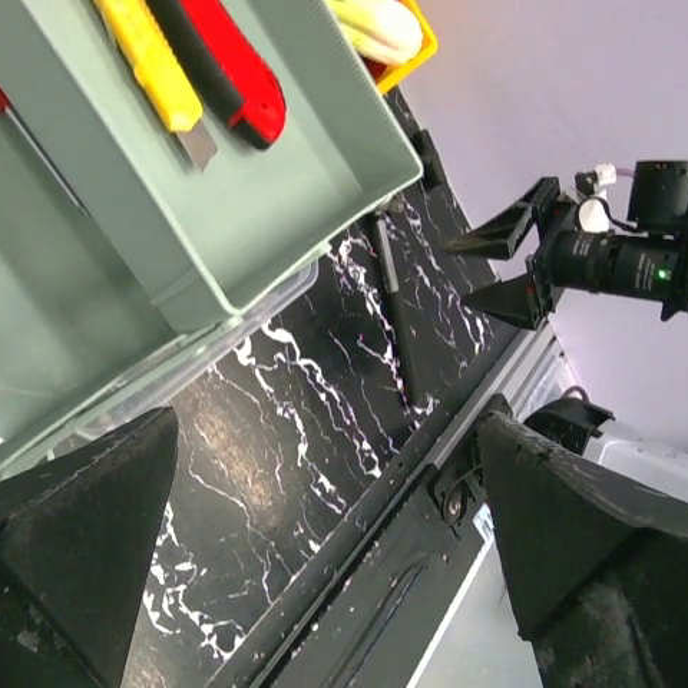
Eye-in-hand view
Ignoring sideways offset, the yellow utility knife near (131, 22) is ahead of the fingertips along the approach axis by 18 cm.
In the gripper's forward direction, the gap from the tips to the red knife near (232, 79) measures 18 cm.
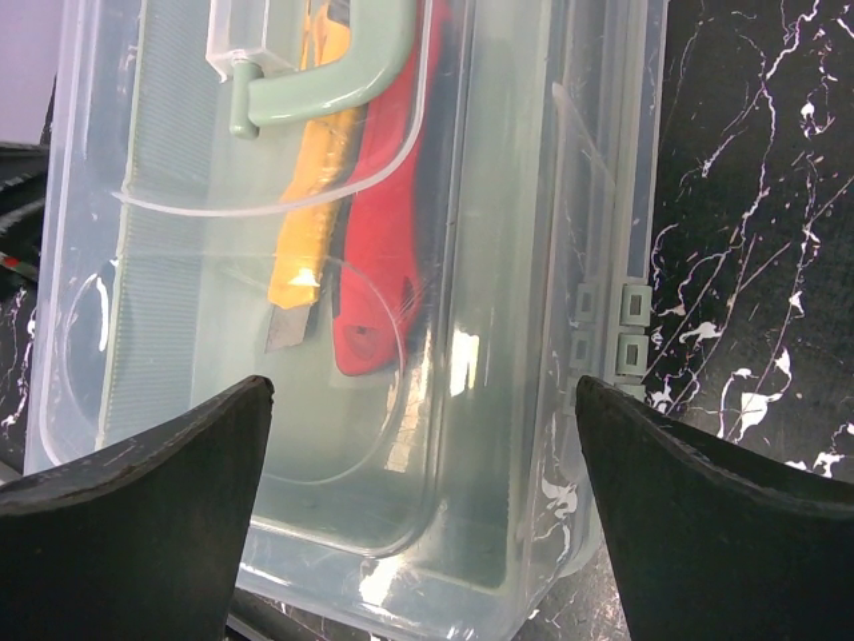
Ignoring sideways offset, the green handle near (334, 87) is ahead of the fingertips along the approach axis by 6 cm.
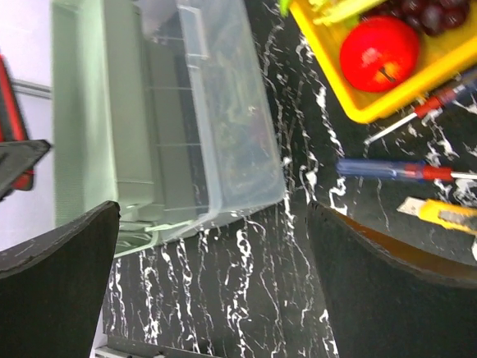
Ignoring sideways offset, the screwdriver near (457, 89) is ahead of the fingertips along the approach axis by 18 cm.
